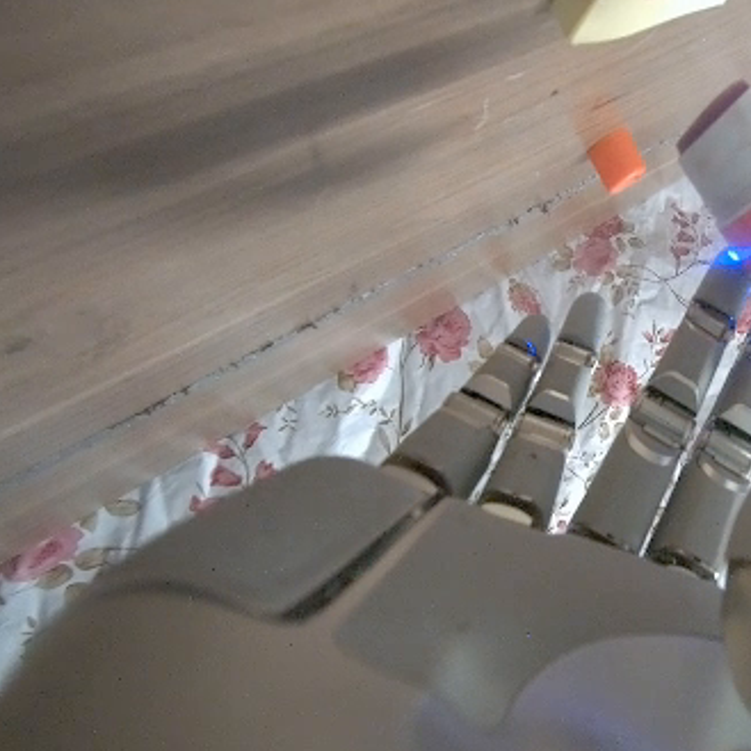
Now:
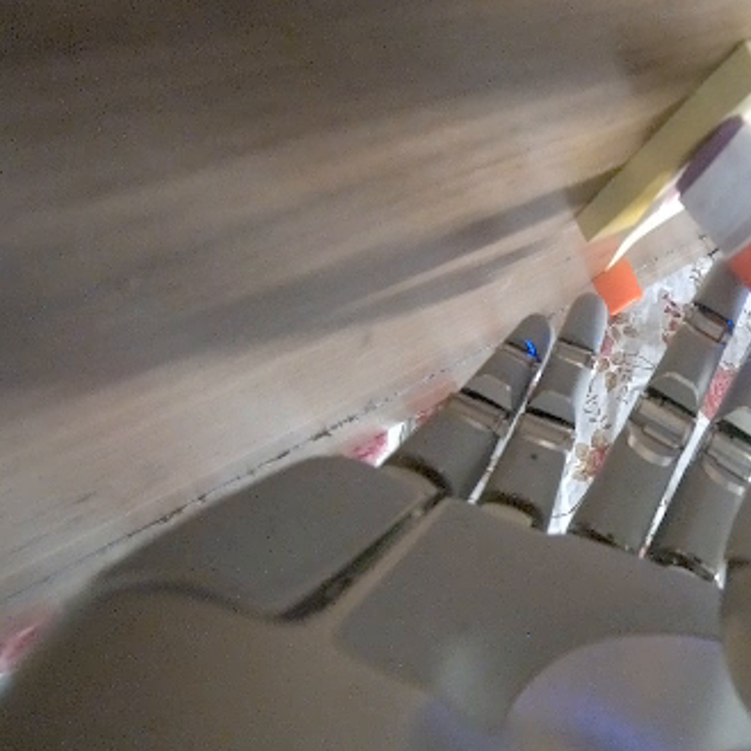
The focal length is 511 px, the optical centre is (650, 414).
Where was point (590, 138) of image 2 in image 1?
out of view
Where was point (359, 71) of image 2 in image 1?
out of view
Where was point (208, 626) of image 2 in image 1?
on the gripper
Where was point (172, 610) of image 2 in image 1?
on the gripper
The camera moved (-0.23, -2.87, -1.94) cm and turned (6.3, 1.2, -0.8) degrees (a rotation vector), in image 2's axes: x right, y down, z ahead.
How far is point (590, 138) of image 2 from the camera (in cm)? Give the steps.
Match in image 1: out of view, so can't triangulate
Estimated depth ≈ 11.6 cm
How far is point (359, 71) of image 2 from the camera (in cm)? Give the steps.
Match in image 1: out of view, so can't triangulate
Estimated depth ≈ 6.0 cm
